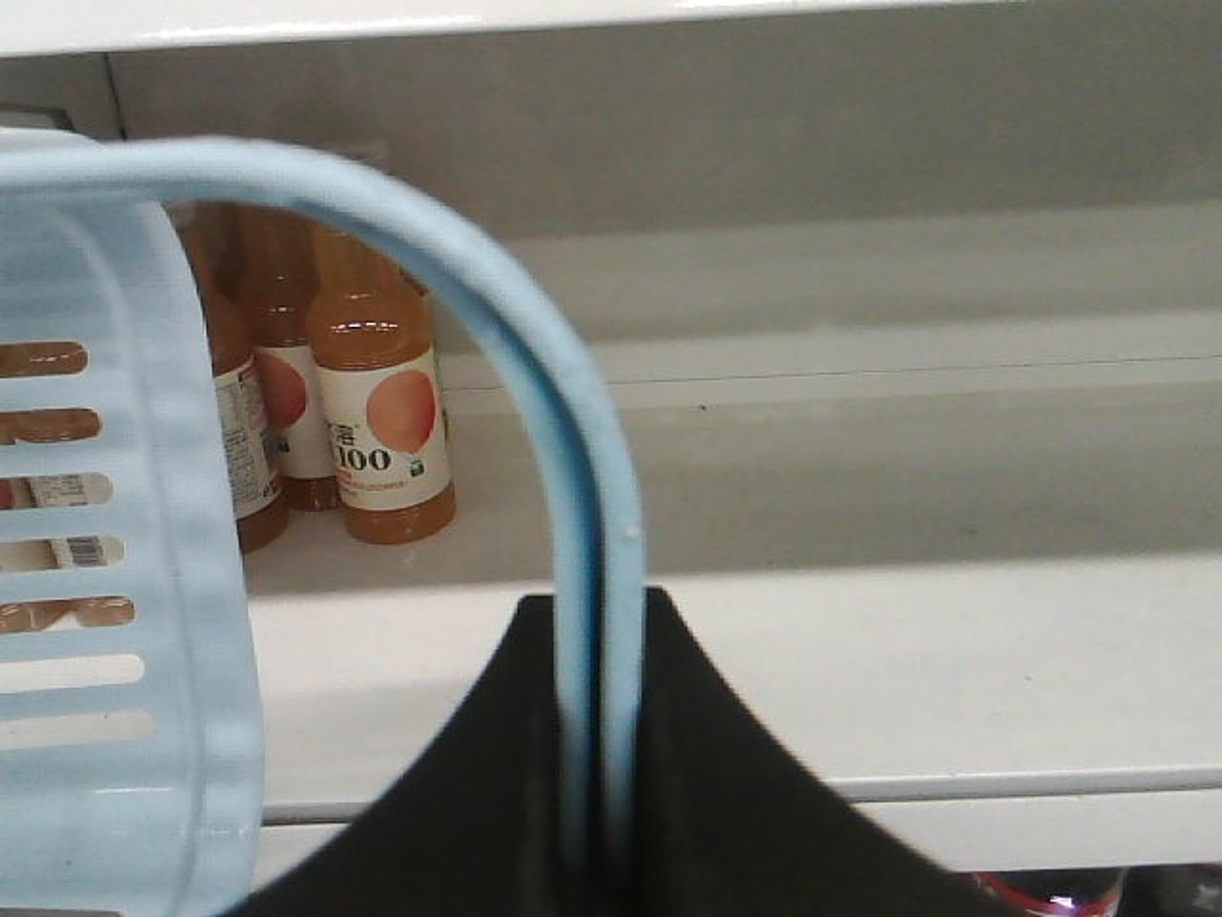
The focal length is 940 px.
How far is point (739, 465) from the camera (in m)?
0.58
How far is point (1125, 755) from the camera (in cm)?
35.5
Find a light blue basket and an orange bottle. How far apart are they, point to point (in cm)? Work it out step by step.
Light blue basket: at (73, 797), depth ≈ 26.8 cm
Orange bottle: at (367, 323), depth ≈ 46.1 cm
Offset across the image ≈ 15.8 cm
Depth offset = 46.1 − 26.8 = 19.3 cm
Distance = √(offset across the image² + depth offset²) = √(15.8² + 19.3²) = 24.9 cm
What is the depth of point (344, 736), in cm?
38.3
